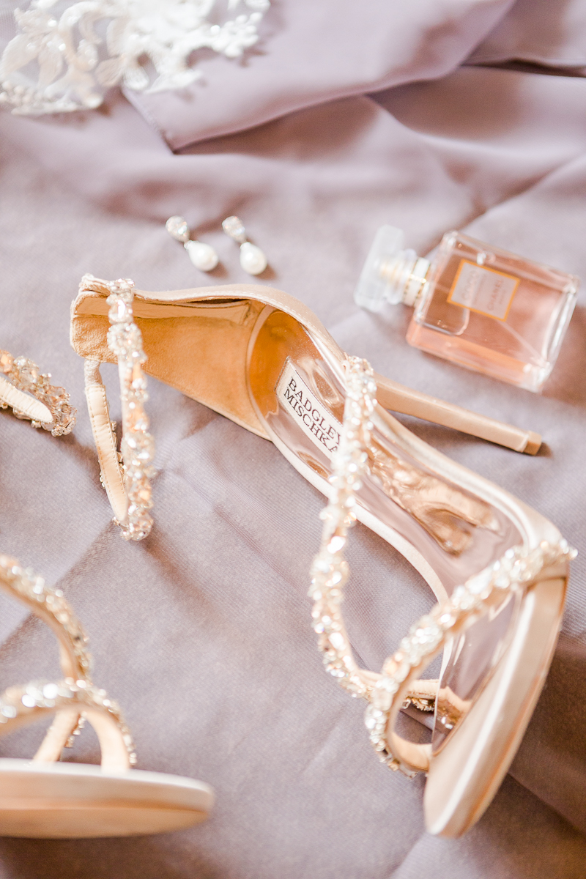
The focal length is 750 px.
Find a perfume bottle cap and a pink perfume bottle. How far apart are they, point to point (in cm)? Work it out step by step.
Perfume bottle cap: pixel (390, 272), depth: about 31.2 cm
Pink perfume bottle: pixel (474, 303), depth: about 30.5 cm
Gap across the image: about 3.6 cm
Depth gap = 31.2 - 30.5 = 0.7 cm
Distance = sqrt(gap across the image^2 + depth gap^2) = sqrt(3.6^2 + 0.7^2) = 3.7 cm
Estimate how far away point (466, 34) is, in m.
0.327
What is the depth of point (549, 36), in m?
0.339
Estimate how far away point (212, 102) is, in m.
0.323
